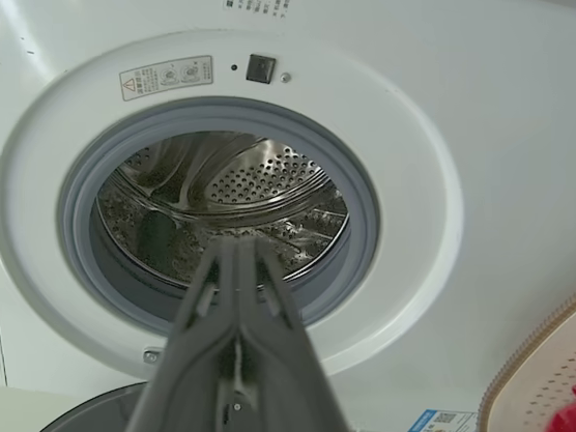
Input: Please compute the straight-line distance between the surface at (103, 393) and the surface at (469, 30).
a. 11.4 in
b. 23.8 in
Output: b
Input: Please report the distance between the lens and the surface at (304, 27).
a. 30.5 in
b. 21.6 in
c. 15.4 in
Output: c
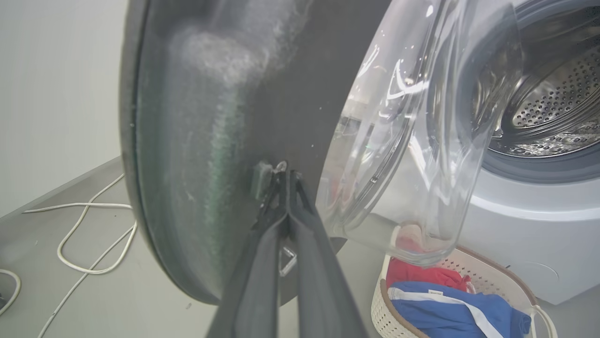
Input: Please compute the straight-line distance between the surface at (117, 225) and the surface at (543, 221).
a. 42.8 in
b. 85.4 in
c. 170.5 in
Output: a
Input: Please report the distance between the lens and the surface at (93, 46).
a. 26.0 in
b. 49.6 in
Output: a
